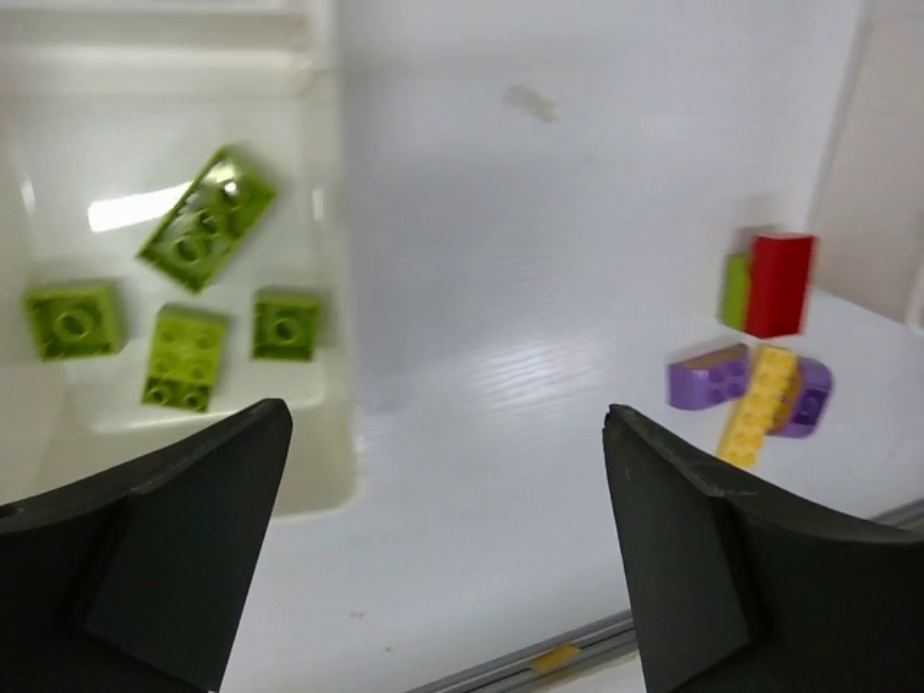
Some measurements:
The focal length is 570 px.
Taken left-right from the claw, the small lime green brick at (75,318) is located 17.0 cm left.
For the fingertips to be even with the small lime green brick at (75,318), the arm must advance 9.0 cm.
